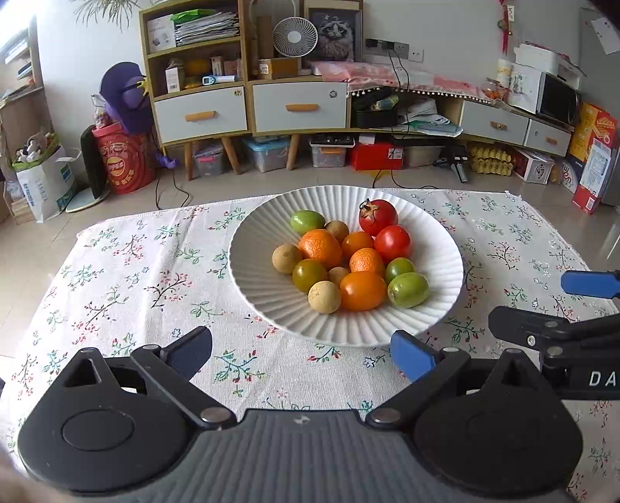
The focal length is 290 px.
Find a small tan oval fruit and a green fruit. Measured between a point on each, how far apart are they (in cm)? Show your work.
Small tan oval fruit: pixel (324, 296), depth ≈ 20.6 cm
Green fruit: pixel (407, 290), depth ≈ 20.1 cm
Offset across the image ≈ 6.2 cm
Depth offset = 20.6 − 20.1 = 0.5 cm
Straight-line distance = √(offset across the image² + depth offset²) = √(6.2² + 0.5²) = 6.2 cm
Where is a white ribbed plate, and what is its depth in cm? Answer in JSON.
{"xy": [270, 292], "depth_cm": 22.3}
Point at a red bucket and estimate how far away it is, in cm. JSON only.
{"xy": [123, 152], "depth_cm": 101.2}
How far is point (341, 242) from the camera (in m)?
0.276
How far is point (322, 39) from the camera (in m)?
0.976
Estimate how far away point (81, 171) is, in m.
1.145
